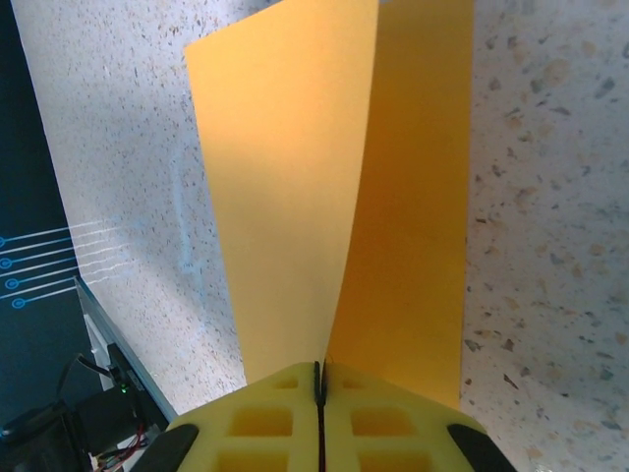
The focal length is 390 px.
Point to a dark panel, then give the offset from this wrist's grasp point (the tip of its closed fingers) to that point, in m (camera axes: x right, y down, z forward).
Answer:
[29, 247], offset (-0.468, -0.023, 0.528)

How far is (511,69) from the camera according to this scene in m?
0.078

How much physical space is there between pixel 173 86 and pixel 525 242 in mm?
181

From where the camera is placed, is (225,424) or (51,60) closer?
(225,424)

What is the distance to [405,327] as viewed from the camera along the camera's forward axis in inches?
4.51

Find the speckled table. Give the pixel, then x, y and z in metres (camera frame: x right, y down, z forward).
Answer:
[550,197], at (0.049, -0.009, 0.079)

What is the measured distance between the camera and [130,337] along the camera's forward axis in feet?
1.462

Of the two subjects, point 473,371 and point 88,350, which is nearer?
point 473,371

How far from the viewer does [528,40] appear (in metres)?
0.075

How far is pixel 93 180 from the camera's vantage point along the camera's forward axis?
38.1cm

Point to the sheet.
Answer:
(296, 197)

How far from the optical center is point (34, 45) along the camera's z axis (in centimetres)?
43.4

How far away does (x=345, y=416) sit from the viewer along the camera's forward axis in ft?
0.217

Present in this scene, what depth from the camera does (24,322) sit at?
25.33 inches

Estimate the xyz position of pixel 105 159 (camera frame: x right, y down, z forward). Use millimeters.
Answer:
(-180, -69, 327)

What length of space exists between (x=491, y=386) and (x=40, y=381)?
829 millimetres

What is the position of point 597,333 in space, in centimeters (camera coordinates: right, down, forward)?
(5.8, 1.9, 7.9)

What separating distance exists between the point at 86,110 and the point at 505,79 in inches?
14.09

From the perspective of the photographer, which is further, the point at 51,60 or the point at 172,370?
the point at 51,60

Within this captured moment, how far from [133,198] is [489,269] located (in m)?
0.277
